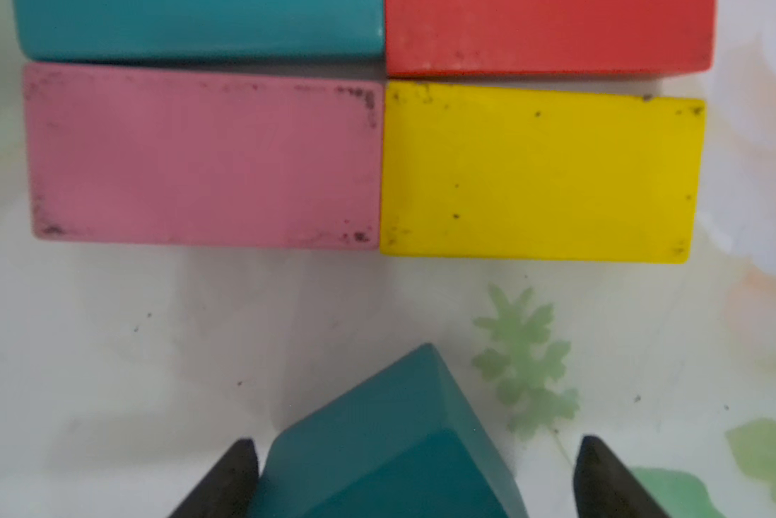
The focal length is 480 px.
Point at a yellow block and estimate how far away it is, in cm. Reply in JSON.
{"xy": [519, 173], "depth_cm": 8.8}
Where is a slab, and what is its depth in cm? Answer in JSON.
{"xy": [179, 158], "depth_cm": 8.2}
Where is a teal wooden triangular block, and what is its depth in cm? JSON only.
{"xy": [387, 488], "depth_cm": 7.5}
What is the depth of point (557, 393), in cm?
11.1
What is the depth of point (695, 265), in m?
0.109
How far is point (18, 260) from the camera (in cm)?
9.6
